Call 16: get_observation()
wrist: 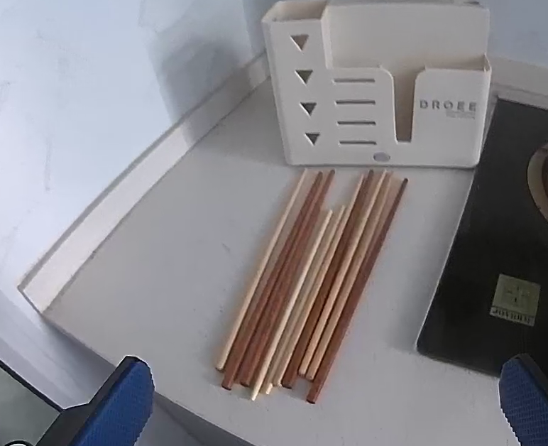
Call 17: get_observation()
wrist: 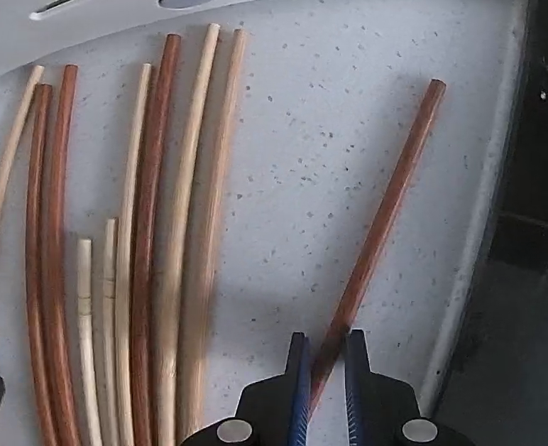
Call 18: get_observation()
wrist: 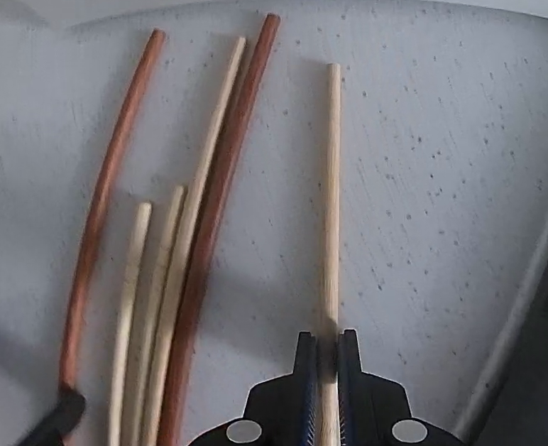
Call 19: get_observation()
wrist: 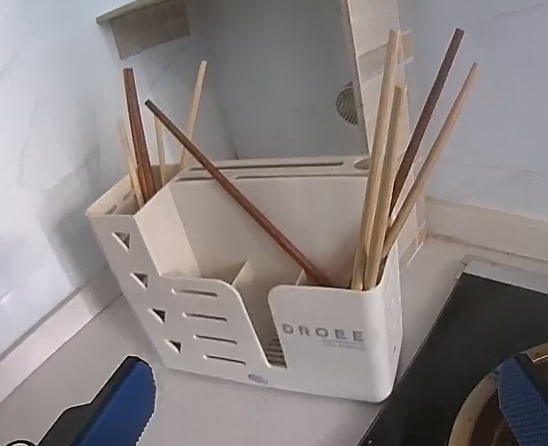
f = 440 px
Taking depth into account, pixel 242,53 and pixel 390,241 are 36.5 centimetres apart.
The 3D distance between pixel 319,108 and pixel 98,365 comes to 38.7 centimetres.
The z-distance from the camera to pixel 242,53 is 52.1 centimetres.
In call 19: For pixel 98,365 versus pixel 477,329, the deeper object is pixel 98,365.
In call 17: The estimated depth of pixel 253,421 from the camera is 8.4 centimetres.
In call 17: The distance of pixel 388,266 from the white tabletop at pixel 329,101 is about 5.6 centimetres.
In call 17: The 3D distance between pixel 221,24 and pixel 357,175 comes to 7.1 centimetres.
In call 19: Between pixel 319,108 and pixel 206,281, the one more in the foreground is pixel 206,281.
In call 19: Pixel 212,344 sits 35.8 centimetres from the camera.
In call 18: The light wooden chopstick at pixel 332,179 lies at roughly 14.0 centimetres from the camera.
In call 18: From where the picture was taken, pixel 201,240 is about 14.9 centimetres away.
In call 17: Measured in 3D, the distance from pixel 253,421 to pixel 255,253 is 6.3 centimetres.
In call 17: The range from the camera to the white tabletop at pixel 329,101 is 13.4 centimetres.
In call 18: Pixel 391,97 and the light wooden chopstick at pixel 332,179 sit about 3.5 centimetres from each other.
